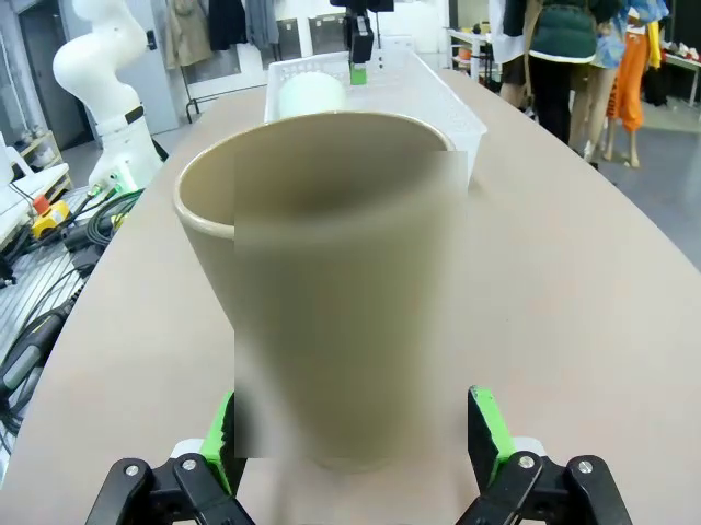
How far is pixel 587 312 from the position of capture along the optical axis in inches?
10.29

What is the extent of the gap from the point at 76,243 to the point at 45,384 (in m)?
0.522

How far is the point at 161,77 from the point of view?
3.090m

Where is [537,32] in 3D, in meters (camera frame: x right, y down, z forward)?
(0.792, -1.048, 1.352)

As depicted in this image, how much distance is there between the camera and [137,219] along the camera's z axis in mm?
429

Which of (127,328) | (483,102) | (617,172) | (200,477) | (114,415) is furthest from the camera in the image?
(617,172)

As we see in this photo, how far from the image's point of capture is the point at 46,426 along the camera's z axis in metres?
0.218

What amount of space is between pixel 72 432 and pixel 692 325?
476 mm

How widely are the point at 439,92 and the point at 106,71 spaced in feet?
2.103

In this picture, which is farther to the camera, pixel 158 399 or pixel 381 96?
pixel 381 96

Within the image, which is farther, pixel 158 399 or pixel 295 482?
pixel 158 399

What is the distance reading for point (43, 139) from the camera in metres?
2.318

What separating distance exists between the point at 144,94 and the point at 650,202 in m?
4.170

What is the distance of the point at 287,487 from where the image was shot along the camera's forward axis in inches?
7.56

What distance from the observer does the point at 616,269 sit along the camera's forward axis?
0.291 meters

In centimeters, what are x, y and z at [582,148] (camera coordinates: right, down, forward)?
(127.9, -71.4, 188.7)

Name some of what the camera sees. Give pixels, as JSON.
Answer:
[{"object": "tan cup", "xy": [330, 284]}]

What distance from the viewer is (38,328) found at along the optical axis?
0.434 meters
